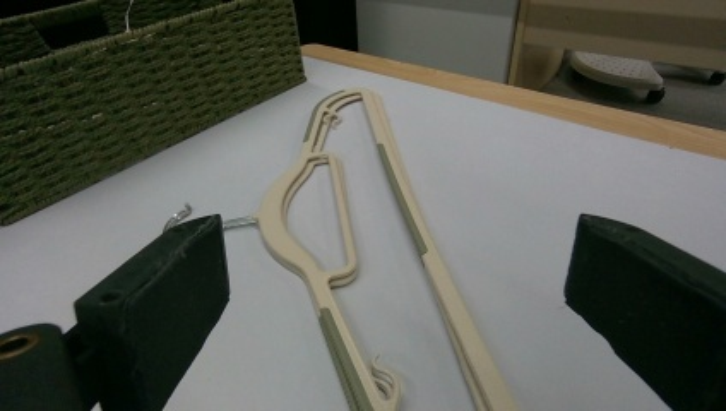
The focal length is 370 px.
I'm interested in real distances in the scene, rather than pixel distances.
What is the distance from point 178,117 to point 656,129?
0.51 meters

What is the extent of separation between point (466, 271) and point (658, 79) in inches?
69.82

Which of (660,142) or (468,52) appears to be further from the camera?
(468,52)

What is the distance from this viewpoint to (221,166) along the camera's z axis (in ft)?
1.24

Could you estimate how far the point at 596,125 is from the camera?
0.40 m

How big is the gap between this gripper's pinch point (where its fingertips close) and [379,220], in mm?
184

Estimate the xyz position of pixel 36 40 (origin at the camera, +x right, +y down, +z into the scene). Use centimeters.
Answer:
(-43.2, -21.9, 49.2)

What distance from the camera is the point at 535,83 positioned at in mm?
1629

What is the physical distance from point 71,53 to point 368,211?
0.30 metres

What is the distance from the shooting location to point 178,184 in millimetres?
363

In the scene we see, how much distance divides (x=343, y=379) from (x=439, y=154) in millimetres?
226

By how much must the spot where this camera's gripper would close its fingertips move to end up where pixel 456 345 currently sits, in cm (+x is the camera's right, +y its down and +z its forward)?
(4.5, 7.3, 9.9)

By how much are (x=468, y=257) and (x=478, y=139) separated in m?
0.16

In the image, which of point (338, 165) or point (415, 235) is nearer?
point (415, 235)

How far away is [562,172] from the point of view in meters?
0.32

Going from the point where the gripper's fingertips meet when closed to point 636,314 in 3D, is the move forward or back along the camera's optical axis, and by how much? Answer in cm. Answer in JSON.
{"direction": "back", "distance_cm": 4.1}

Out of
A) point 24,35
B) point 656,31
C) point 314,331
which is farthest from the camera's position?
point 656,31

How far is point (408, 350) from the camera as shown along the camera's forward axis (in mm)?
212

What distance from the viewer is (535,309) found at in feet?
0.73

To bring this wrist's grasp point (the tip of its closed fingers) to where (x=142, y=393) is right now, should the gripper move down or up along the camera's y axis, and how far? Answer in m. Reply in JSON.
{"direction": "down", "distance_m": 0.025}

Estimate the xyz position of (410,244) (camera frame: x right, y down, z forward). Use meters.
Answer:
(0.035, 0.029, 0.274)

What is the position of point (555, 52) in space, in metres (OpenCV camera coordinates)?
(0.878, -0.695, 1.680)

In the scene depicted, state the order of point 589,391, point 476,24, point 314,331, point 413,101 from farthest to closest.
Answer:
point 476,24 → point 413,101 → point 314,331 → point 589,391

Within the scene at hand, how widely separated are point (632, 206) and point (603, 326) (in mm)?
252

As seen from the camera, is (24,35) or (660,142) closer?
(660,142)

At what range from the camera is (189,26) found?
15.19 inches

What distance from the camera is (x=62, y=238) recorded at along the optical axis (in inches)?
12.49
